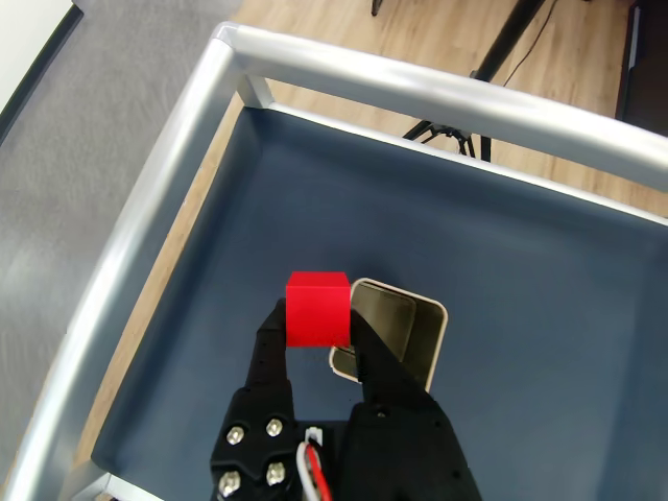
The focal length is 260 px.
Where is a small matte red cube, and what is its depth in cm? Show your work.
Location: (309, 317)
Edge pixels: (286, 309), (350, 309)
Size in pixels = 350 - 286 = 64 px
Physical size: about 3.1 cm
Distance = focal length * physical size / size in pixels = 260 * 3.1 / 64 = 12.6 cm
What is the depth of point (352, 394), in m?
0.261
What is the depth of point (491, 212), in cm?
26.4
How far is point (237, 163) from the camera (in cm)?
28.1
